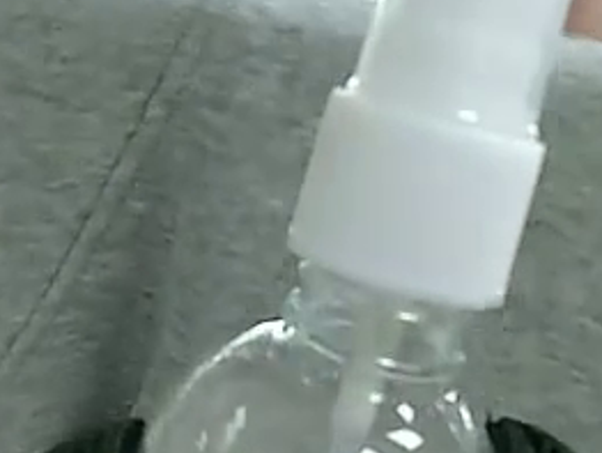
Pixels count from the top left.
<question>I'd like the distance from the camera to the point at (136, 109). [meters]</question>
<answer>About 0.321 m.</answer>
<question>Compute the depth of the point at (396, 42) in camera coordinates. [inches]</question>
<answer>About 4.0 in.</answer>
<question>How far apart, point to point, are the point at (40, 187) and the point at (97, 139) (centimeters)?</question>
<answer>About 2.9 cm.</answer>
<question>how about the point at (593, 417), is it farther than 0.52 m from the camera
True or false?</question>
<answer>False.</answer>
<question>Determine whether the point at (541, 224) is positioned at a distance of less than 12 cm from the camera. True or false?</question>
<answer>False.</answer>
